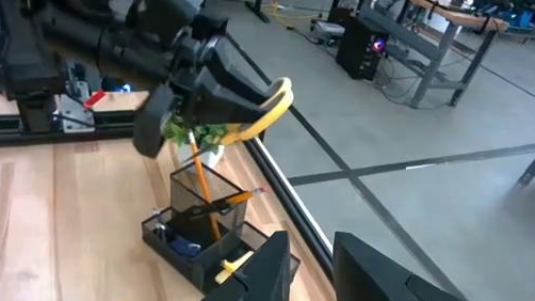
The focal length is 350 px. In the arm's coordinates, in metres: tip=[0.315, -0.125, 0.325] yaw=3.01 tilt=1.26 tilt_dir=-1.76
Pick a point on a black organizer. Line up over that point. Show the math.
Black organizer: at (242, 239)
Spot straight below the gripper: below the image
Offset right in the image ≈ -0.020 m
Offset up in the image ≈ 0.297 m
Image right, in the arm's axes = (cos(yaw), sin(yaw)) = (cos(3.01), sin(3.01)) = (-0.991, 0.131)
Image up, in the arm's axes = (-sin(yaw), cos(yaw)) = (-0.131, -0.991)
Move = offset right · image right + offset up · image up = -0.020 · (-0.991, 0.131) + 0.297 · (-0.131, -0.991) = (-0.019, -0.297) m
Target = tip + move = (0.315, -0.125) + (-0.019, -0.297) = (0.296, -0.422) m
Length of the move = √((-0.019)² + (-0.297)²) = 0.298 m
Already lined up (within 0.02 m)? 0.298 ≥ 0.02, so no
